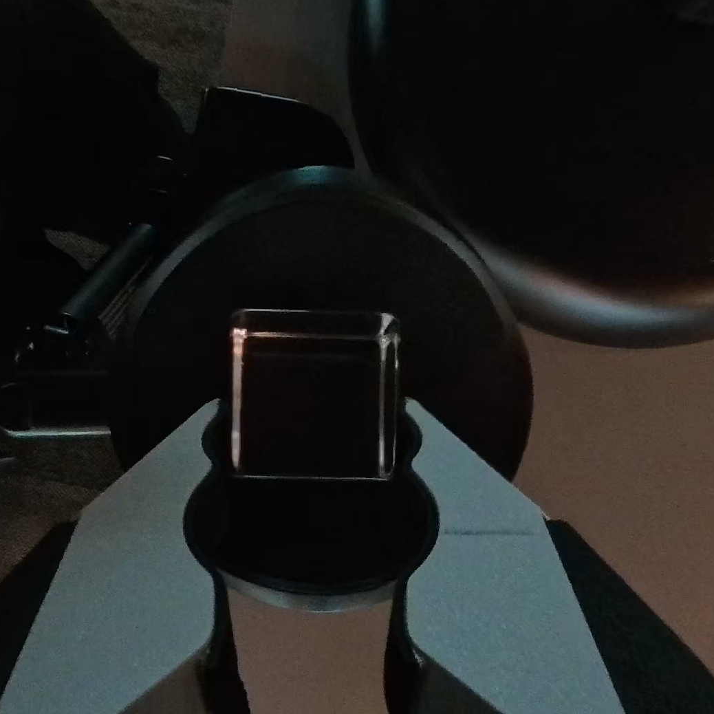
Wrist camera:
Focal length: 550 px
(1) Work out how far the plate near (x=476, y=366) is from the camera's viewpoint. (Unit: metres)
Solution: 0.159 metres
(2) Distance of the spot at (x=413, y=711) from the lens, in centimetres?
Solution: 6.7 centimetres
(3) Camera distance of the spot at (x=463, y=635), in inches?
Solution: 2.7 inches
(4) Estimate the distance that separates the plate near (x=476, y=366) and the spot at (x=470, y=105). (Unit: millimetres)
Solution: 122 millimetres
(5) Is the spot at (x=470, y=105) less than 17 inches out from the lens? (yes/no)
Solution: Yes
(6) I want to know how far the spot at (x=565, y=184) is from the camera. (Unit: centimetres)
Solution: 23.0 centimetres
